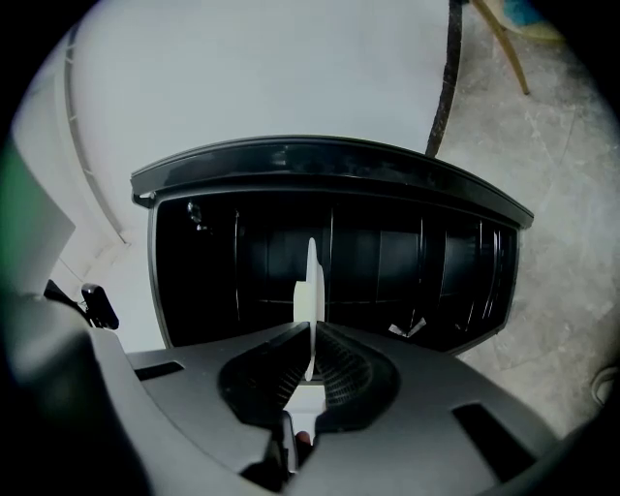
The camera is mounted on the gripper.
Query: What is the distance between the camera and the spot at (422, 262), in inches? Return JSON.
Result: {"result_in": 21.2}
Query: What depth would a depth sensor at the camera report for the spot at (357, 277), in inches? Return JSON.
Result: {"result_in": 21.5}
Query: Would you say the spot at (414, 155) lies more than 4 in from where the camera is? Return JSON.
Result: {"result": true}
Query: camera to the spot at (270, 158) distance pls
I need it in inches. Return JSON.
Result: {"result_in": 6.8}
Query: How far away does the spot at (217, 173) sit from the point where this was shot, in inches? Return JSON.
Result: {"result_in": 7.1}
